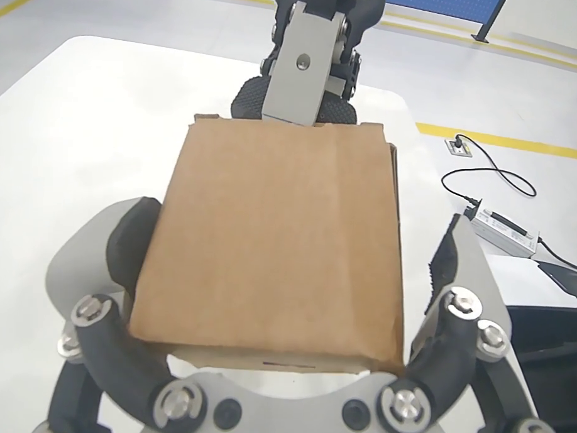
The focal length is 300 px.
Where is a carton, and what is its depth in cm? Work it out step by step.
Pixel: (278, 256)
Edges: (151, 241), (400, 249)
Size in pixels = sqrt((400 - 151)**2 + (249 - 241)**2) = 249 px
Real size ~ 8.1 cm
Distance from the camera = focal length * real size / size in pixels = 300 * 8.1 / 249 = 9.8 cm
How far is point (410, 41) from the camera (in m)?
2.490
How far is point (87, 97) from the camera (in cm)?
39.4
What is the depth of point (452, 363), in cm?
7.0
